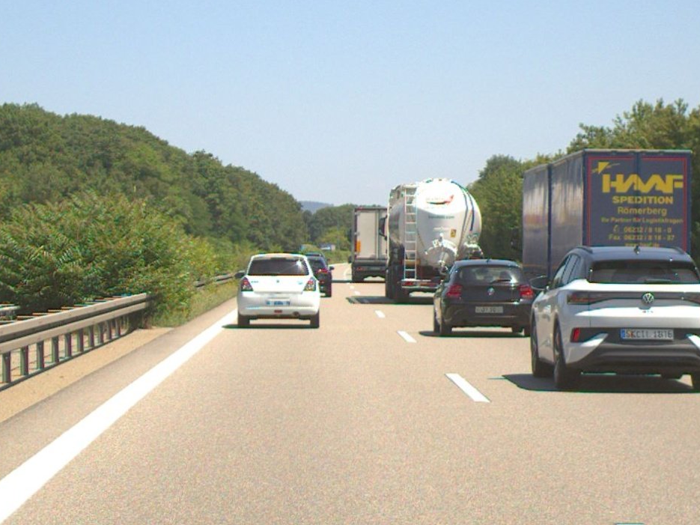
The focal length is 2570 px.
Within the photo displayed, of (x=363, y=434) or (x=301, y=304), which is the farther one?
(x=301, y=304)

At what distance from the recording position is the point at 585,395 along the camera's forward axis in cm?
2726

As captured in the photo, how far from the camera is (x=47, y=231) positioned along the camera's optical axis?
49.8 meters

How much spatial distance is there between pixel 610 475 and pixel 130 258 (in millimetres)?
33072

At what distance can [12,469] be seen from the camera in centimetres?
1775

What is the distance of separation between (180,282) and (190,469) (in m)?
33.2

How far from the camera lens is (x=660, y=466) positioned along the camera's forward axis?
18.4 meters

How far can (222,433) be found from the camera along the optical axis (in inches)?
838

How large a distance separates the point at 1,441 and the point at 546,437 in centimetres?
440

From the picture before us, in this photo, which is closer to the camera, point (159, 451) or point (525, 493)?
point (525, 493)

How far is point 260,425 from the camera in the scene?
73.6 ft

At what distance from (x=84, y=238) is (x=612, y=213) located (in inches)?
560

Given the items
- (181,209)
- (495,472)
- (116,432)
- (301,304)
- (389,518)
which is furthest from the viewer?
(181,209)

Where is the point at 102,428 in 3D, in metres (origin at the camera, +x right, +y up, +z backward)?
(-2.06, -1.38, -21.36)

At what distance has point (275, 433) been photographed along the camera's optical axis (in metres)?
21.3

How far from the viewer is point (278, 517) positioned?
14.7 meters

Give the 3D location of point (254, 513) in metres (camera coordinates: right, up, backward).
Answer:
(-0.55, -1.44, -14.83)

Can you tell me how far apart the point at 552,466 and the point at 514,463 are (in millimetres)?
341

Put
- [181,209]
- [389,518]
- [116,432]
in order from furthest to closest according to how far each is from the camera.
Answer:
[181,209], [116,432], [389,518]

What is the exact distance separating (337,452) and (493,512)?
4611 millimetres

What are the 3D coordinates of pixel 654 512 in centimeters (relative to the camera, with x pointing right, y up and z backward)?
(179, -146, -1510)

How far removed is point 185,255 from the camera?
170 feet

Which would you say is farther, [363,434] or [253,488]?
[363,434]
